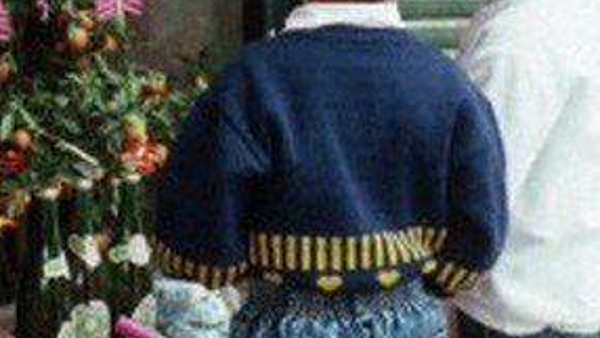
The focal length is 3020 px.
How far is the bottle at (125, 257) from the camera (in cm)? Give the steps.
Endpoints: (128, 177), (128, 316)
True span: about 26.6 cm
Span in the image = 316 - 177 = 139 px
Distance = focal length * true span / span in the image = 3020 * 26.6 / 139 = 577.9 cm
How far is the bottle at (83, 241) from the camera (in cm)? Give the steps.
Endpoints: (77, 183), (91, 300)
True span: about 22.3 cm
Span in the image = sqrt((91 - 77)^2 + (300 - 183)^2) = 118 px
Distance = focal length * true span / span in the image = 3020 * 22.3 / 118 = 570.7 cm
